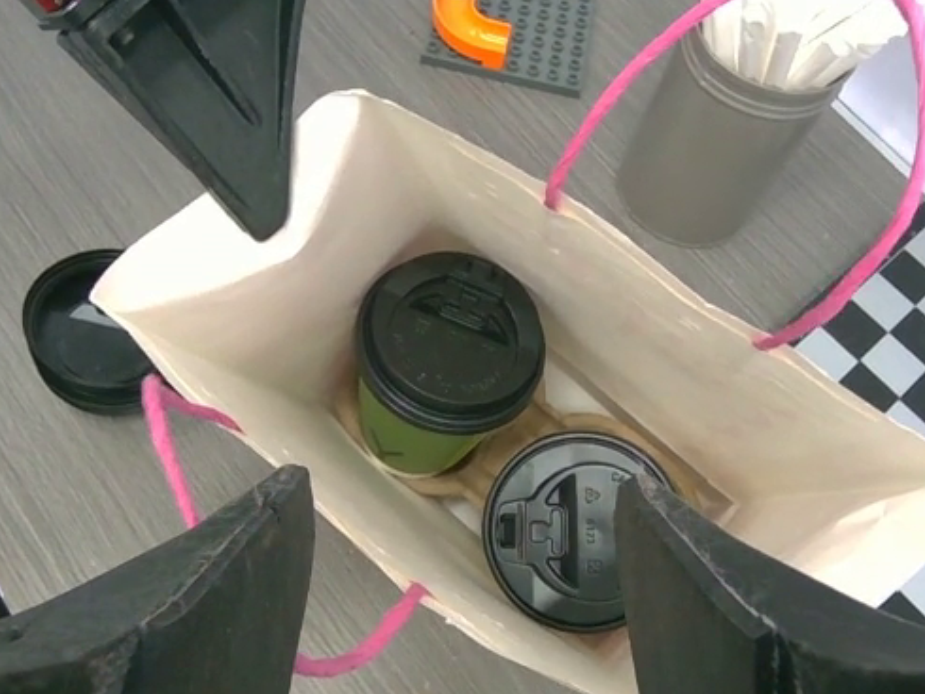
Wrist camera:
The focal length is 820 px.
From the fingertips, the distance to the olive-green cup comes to 20 cm.
